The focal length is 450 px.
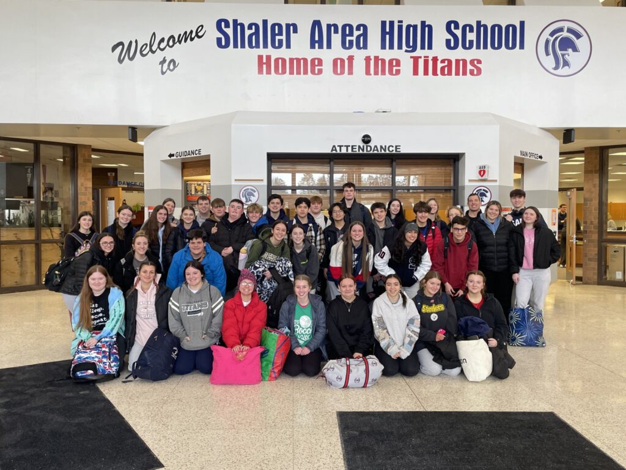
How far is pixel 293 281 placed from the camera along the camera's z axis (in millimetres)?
4738

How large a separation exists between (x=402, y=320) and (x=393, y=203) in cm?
185

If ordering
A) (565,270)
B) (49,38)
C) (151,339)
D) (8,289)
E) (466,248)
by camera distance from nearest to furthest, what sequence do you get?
1. (151,339)
2. (466,248)
3. (49,38)
4. (8,289)
5. (565,270)

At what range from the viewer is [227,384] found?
408 centimetres

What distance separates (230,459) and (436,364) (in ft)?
7.56

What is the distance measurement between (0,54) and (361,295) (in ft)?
22.8

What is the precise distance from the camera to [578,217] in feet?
43.2

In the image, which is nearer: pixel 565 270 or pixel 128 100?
pixel 128 100

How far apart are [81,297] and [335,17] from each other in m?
5.93

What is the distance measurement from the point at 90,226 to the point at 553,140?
7.60 metres

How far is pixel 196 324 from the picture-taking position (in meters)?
4.33

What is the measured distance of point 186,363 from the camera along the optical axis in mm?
4309

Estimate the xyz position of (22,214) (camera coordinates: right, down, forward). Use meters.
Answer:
(-5.90, -0.42, 9.13)

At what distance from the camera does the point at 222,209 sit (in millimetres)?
5547

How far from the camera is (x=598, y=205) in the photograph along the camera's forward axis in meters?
9.90

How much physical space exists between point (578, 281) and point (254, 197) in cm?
800

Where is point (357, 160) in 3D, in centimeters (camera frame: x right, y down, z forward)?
(73, -123, 743)

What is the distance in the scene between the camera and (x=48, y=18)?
24.0ft

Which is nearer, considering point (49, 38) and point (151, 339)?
point (151, 339)

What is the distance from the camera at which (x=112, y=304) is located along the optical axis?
4359mm

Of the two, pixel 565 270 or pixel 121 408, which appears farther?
pixel 565 270

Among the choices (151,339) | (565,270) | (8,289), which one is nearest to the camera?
(151,339)

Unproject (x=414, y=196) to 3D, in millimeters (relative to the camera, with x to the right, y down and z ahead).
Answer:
(1683, -636, 7465)
